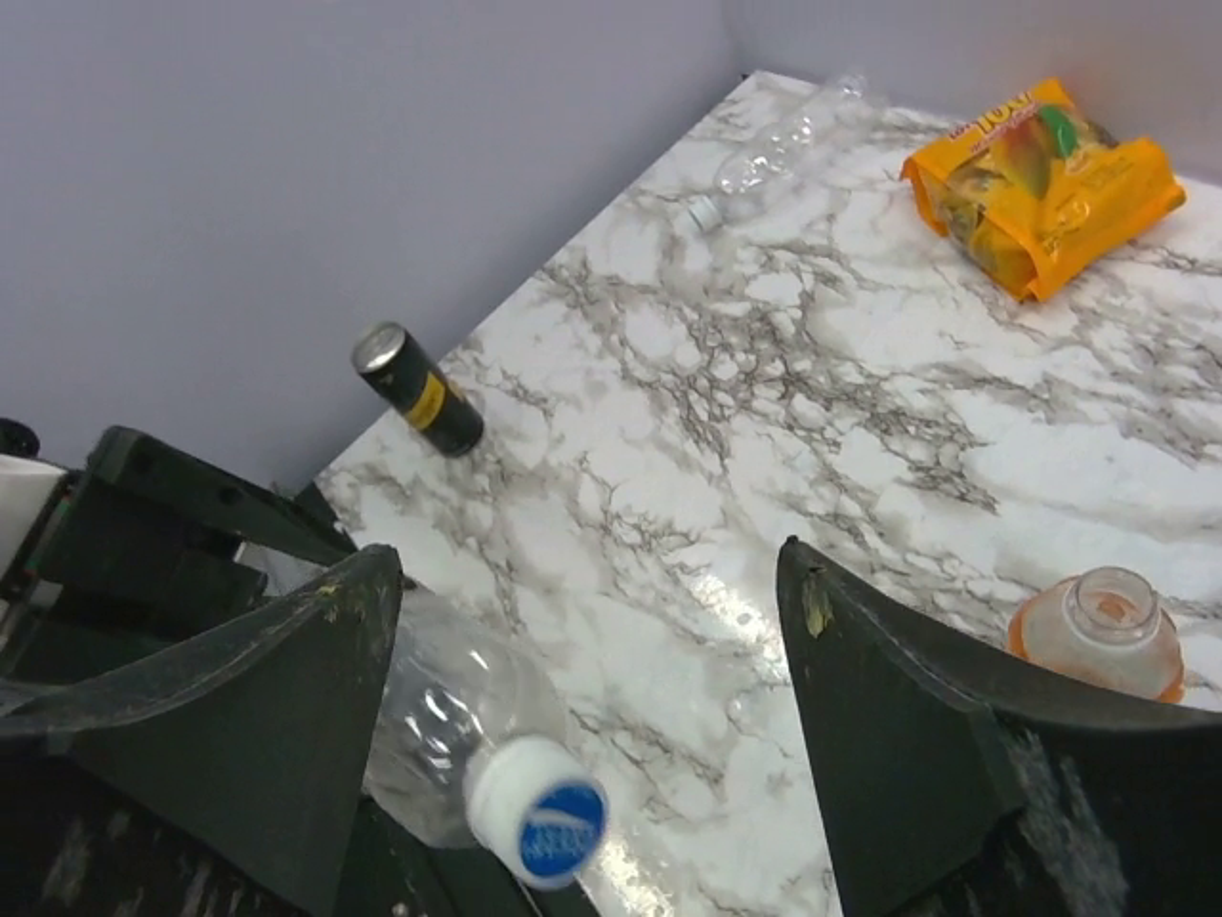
If I flick the orange bottle @ (x=1096, y=629) sideways toward whichever left-or-right border of the image is farthest, does it go right or left? left
After mirroring the image left-to-right, would the orange bottle @ (x=1096, y=629) sit to the right or left of the white cap @ (x=537, y=807)? left
In a depth map where nearer surfaces are rendered brighter, which of the white cap @ (x=537, y=807) or the orange bottle @ (x=1096, y=629) would appear brighter? the white cap
In a camera coordinate system whose z axis points into the scene, would the orange bottle @ (x=1096, y=629) sit at a lower z than the white cap @ (x=537, y=807)? no
